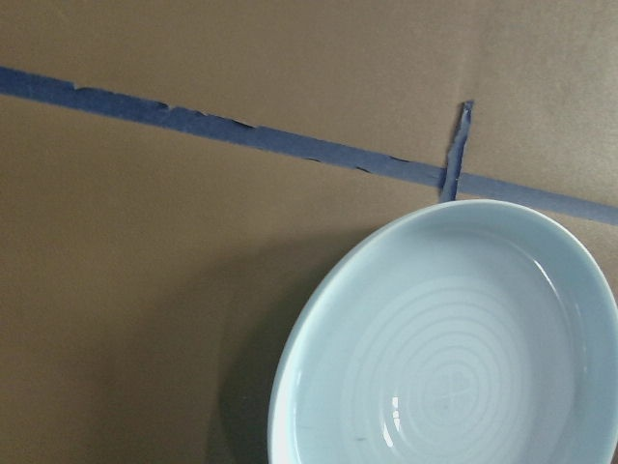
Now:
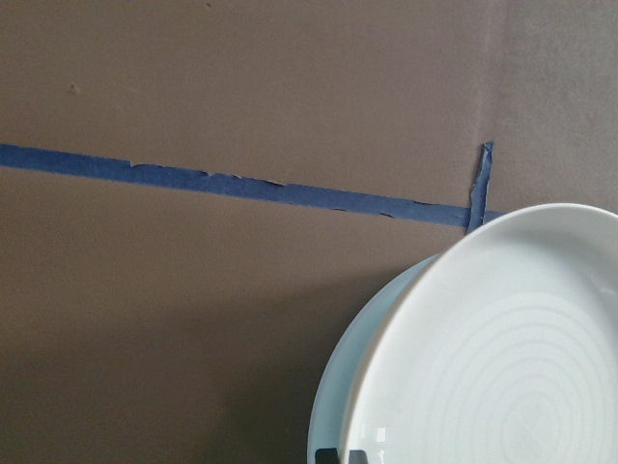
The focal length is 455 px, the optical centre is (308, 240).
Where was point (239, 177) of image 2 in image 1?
[204, 114]
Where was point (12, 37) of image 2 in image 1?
out of view
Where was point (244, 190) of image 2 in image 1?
[209, 130]
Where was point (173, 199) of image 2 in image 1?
[125, 133]
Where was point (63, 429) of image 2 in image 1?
out of view
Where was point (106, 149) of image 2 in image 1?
[44, 65]
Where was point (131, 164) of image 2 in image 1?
[75, 87]
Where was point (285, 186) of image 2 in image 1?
[255, 128]
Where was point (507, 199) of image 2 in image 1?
[482, 162]
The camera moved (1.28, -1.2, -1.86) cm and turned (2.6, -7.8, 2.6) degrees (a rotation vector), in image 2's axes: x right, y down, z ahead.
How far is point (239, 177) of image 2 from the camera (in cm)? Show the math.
Same point in image 1: (204, 114)
Lens distortion: small
Corrected for the turn = (204, 114) rotated by (-2.6, 7.8, -2.6) degrees = (263, 142)
Shift in y = 142 - 177 = -35 px
Pixels from centre = 142 - 240 = -98 px
Depth = (focal length * move down - pixels from centre * move ahead) / shift = (455 * (-1.2) - (-98) * (-1.86)) / (-35) = (-546 - 182.28) / (-35) = -728.28 / (-35) = 20.8 cm
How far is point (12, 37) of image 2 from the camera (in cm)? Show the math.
Same point in image 1: out of view, so can't triangulate
Estimated depth ~ 19.0 cm
